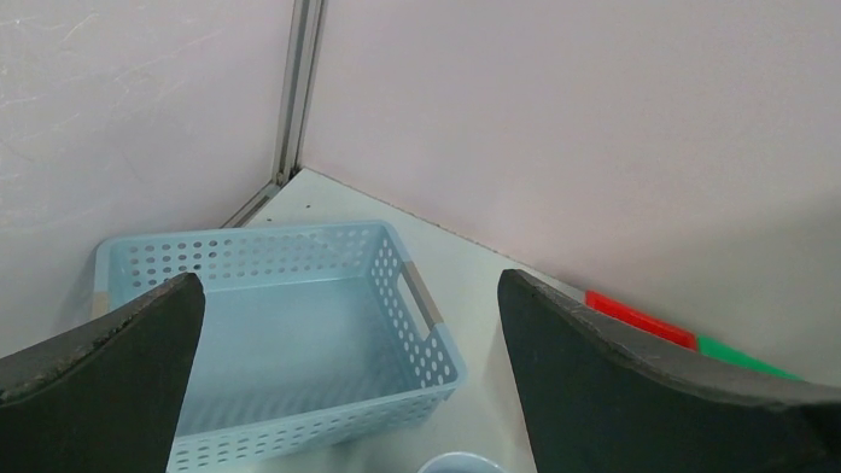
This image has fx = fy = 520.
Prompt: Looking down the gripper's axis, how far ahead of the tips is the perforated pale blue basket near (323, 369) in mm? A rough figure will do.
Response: 139 millimeters

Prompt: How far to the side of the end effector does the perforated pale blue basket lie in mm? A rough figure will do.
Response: Left 29 millimeters

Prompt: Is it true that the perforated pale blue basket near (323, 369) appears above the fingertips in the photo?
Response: No

